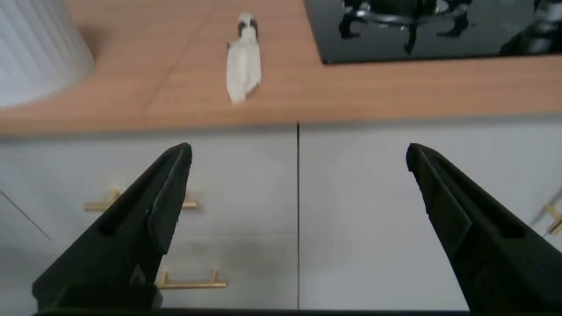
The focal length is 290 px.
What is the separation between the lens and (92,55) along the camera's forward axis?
405 mm

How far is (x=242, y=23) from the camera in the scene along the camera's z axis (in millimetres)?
423

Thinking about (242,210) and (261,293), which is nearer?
(242,210)

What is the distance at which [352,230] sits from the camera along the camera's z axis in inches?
20.59

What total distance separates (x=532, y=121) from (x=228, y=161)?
1.223ft

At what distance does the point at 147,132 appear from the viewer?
1.088 ft

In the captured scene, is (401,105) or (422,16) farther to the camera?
(422,16)

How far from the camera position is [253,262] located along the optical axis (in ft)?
1.936

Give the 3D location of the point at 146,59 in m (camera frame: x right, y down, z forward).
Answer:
(-0.176, -0.130, 0.380)

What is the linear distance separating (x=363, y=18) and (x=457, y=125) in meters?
0.234

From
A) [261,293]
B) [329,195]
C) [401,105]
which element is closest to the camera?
[401,105]

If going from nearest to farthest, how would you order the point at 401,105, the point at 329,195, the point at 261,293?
the point at 401,105
the point at 329,195
the point at 261,293

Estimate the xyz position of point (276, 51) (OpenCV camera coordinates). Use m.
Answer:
(-0.003, -0.142, 0.385)

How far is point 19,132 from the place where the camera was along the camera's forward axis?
31.3cm

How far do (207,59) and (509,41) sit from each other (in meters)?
0.410

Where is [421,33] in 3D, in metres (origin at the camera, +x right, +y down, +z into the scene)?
(0.210, -0.180, 0.416)

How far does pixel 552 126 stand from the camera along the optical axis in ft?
1.125

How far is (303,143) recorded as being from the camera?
14.19 inches

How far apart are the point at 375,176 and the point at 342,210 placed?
0.091m

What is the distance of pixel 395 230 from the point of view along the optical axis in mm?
515

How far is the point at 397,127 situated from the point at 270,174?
0.579 feet

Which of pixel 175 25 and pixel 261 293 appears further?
pixel 261 293

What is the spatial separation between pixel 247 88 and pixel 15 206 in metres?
0.399
